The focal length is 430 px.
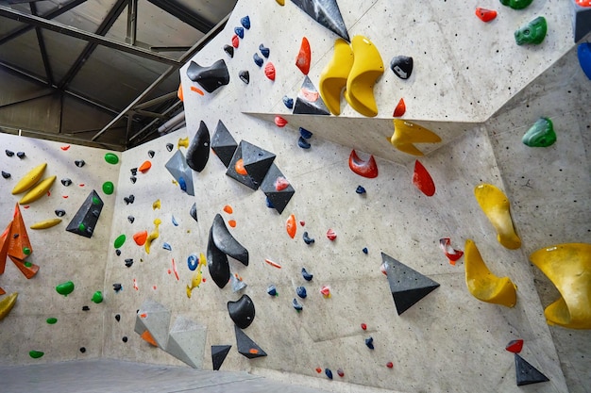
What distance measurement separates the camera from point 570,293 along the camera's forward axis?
5.26 ft

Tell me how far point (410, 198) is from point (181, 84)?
2.60 meters

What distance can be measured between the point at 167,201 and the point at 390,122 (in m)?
3.70

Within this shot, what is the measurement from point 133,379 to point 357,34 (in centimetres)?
365

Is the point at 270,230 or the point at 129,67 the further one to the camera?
the point at 129,67

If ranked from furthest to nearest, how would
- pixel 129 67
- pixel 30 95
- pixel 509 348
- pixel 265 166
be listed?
1. pixel 30 95
2. pixel 129 67
3. pixel 265 166
4. pixel 509 348

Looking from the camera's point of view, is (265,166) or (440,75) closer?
(440,75)

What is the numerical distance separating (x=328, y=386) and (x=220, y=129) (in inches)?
88.0

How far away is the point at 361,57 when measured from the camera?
6.64ft

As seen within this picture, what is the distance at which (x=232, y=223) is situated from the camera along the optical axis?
12.3 ft

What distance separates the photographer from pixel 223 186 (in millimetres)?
3754

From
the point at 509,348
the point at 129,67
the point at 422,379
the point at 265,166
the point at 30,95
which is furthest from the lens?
the point at 30,95

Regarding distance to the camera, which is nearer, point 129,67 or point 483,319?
point 483,319

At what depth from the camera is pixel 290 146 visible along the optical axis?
3.04 m

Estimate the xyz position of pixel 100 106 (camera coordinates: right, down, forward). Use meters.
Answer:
(-4.02, -1.87, 8.86)

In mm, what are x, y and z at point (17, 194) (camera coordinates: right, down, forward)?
(-3437, -23, 5312)

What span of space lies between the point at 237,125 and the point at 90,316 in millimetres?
3774

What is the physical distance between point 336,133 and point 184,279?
9.73 ft

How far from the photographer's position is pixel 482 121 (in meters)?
1.64

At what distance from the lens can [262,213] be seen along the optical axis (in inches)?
134

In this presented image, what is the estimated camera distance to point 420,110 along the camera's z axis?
1.84 metres

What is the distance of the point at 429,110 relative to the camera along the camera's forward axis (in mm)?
1799

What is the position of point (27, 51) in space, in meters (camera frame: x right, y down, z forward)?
(-4.48, -2.43, 7.19)
